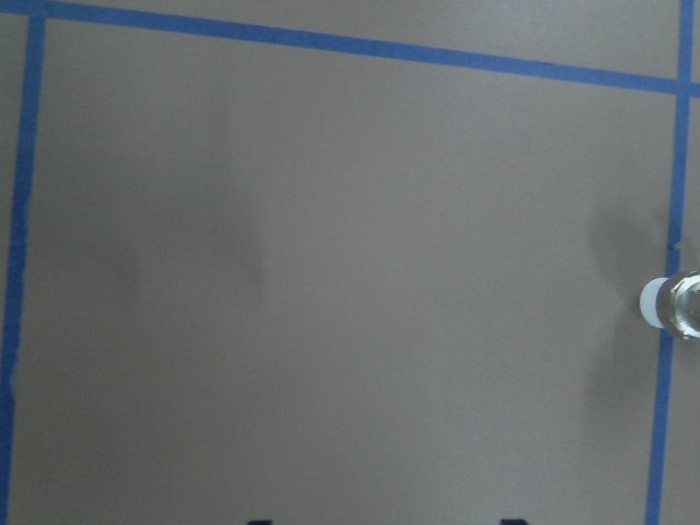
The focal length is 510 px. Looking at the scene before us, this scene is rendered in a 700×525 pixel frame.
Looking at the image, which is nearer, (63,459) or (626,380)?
(63,459)

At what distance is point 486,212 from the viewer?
31.8 centimetres

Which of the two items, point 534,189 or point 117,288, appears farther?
point 534,189

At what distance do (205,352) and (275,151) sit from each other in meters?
0.128

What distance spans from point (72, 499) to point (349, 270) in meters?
0.211

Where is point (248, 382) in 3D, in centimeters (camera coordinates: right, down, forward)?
(-6.1, 7.1, 30.6)

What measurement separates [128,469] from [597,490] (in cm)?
29.3

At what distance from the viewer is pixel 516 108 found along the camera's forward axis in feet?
1.050

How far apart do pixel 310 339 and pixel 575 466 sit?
0.622ft

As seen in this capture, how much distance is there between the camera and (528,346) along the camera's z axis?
0.322 m

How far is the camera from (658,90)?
0.329 meters

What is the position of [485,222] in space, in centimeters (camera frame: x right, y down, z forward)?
(8.5, -2.6, 31.8)

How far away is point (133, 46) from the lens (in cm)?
29.8

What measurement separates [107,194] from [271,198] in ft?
0.312

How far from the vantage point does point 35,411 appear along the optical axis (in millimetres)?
294

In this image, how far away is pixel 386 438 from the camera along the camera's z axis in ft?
1.029

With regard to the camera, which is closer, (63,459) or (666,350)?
(63,459)

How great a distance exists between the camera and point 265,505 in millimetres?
307

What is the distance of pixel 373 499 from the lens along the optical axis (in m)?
0.313

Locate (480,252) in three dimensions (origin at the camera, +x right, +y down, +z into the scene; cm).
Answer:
(8.2, -0.8, 31.8)

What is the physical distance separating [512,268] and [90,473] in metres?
0.283
